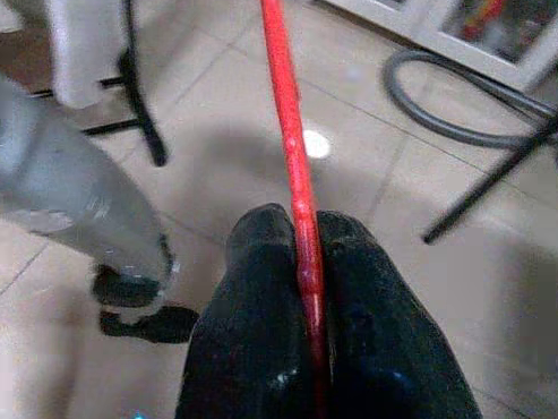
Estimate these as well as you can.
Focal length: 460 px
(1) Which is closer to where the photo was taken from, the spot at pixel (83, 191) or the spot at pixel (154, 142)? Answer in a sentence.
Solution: Measured from the camera, the closer of the spot at pixel (83, 191) and the spot at pixel (154, 142) is the spot at pixel (83, 191).
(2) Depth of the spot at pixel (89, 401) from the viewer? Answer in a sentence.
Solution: Seen from the camera, the spot at pixel (89, 401) lies at a depth of 74.1 cm.
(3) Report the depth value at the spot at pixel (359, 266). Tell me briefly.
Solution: The depth of the spot at pixel (359, 266) is 7.2 cm.
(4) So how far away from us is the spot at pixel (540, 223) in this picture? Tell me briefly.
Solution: The spot at pixel (540, 223) sits 107.4 cm from the camera.
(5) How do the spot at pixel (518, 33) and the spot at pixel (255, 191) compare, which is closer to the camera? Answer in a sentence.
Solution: The spot at pixel (518, 33) and the spot at pixel (255, 191) differ in depth, and the closer of them is the spot at pixel (255, 191).
